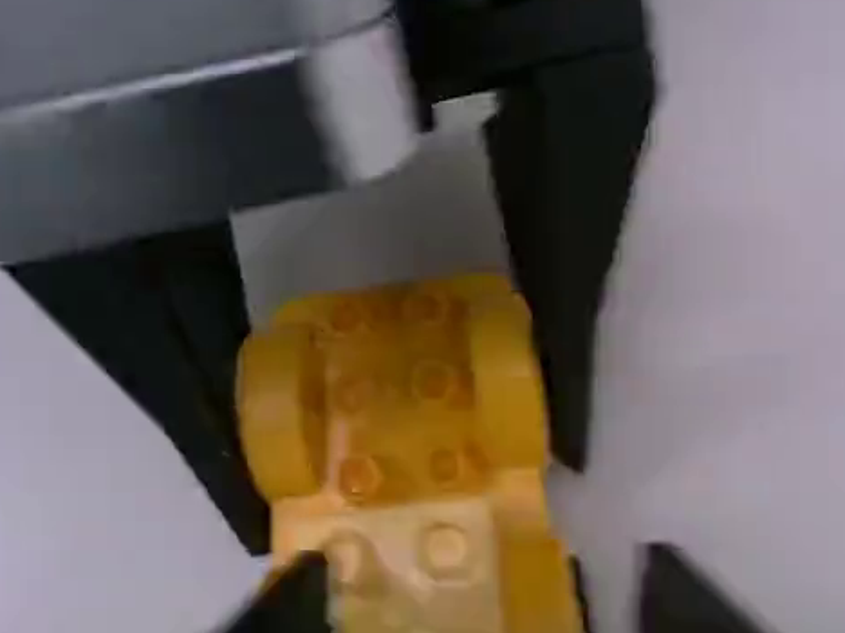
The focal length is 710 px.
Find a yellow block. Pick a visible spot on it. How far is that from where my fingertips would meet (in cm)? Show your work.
Where the fingertips would meet: pixel (489, 587), depth ~ 9.5 cm
Yellow block: pixel (392, 410), depth ~ 13.6 cm
Ahead = object depth - fingertip depth = 13.6 - 9.5 = 4.1 cm
Right of the fingertips ~ -1.8 cm
Down from the fingertips ~ -1.9 cm
Straight-line distance = sqrt(ahead**2 + right**2 + down**2) = sqrt(4.1**2 + (-1.8)**2 + (-1.9)**2) = 4.9 cm
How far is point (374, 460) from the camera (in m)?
0.131
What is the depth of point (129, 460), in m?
0.161
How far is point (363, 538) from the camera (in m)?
0.119
